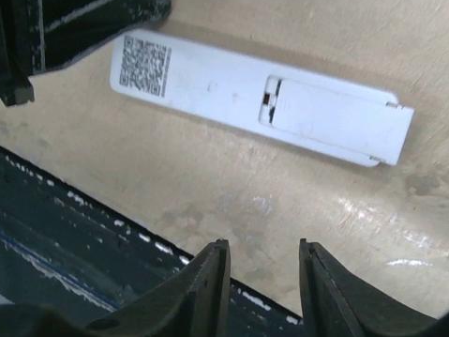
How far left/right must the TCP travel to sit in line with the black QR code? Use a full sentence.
Compared with the fingertips, the black QR code sits off to the side by 61 mm left.
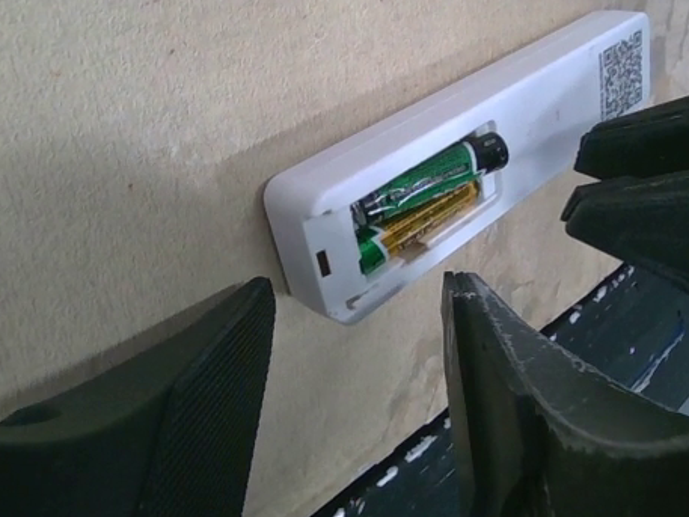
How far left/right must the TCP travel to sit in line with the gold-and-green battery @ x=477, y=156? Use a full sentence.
Compared with the fingertips, the gold-and-green battery @ x=477, y=156 sits off to the side by 27 mm right.
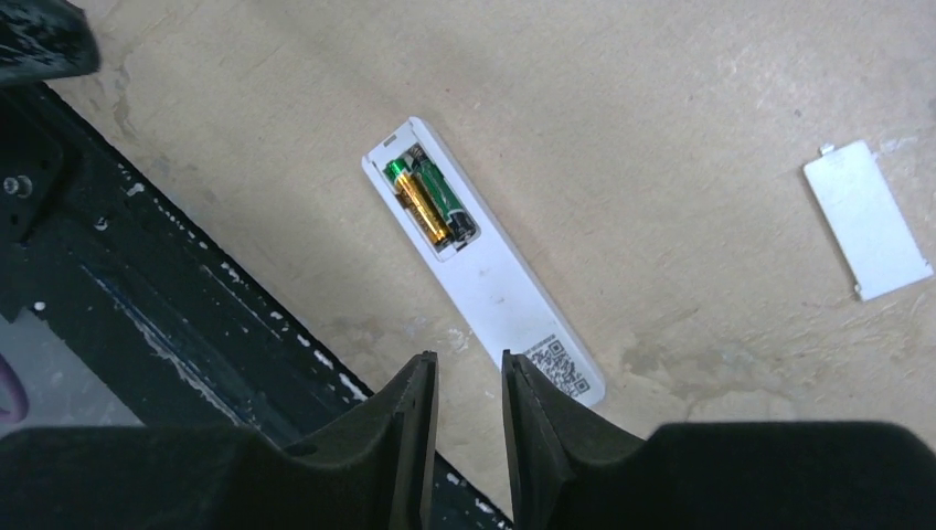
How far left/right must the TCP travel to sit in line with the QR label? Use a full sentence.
Compared with the fingertips, the QR label sits off to the side by 32 mm right.
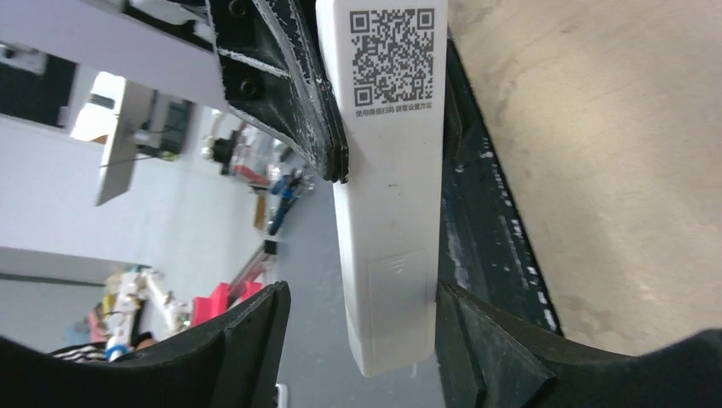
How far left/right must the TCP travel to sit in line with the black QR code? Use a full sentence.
Compared with the fingertips, the black QR code sits off to the side by 9 mm right.
